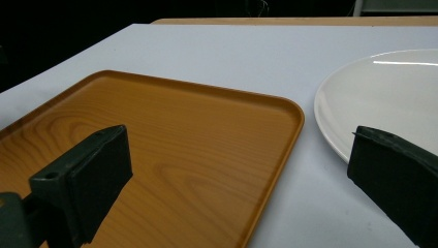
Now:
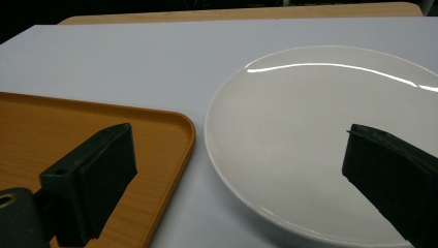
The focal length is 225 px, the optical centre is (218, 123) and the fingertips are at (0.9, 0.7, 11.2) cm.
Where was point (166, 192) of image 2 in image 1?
[278, 163]
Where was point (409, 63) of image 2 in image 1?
out of view
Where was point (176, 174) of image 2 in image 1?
[286, 149]
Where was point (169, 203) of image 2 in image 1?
[280, 173]
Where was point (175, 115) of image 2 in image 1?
[280, 99]
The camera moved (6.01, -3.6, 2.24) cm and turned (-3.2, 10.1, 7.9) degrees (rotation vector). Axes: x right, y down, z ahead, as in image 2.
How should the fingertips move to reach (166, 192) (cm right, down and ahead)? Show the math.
Same point in image 1: (278, 163)
Lens distortion: small
With the camera's turn undone = (278, 163) rotated by (3.2, -10.1, -7.9) degrees = (241, 144)
Shift in x = 241 - 166 = 75 px
Pixels from centre = 241 - 218 = 23 px
Depth = (focal length * move right - pixels from centre * move ahead) / shift = (225 * 6.01 - 23 * 2.24) / 75 = (1352.25 - 51.52) / 75 = 1300.73 / 75 = 17.3 cm
Right of the camera = (x - centre x) * depth / focal length = (166 - 218) * 17.3 / 225 = -4.0 cm
Down from the camera = (y - centre y) * depth / focal length = (192 - 123) * 17.3 / 225 = 5.3 cm
From the fingertips = (right, down, depth) - fingertips = (-4.0, 5.3, 17.3) - (0.9, 0.7, 11.2) = (-4.9, 4.6, 6.1) cm
Between the fingers? no
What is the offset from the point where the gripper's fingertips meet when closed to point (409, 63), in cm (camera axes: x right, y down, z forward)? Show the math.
Same point in image 1: out of view, so can't triangulate
Estimated depth: about 21.4 cm
Right of the camera: about 18.3 cm
Down from the camera: about -5.8 cm
From the fingertips = (right, down, depth) - fingertips = (18.3, -5.8, 21.4) - (0.9, 0.7, 11.2) = (17.4, -6.5, 10.2) cm
Between the fingers? no
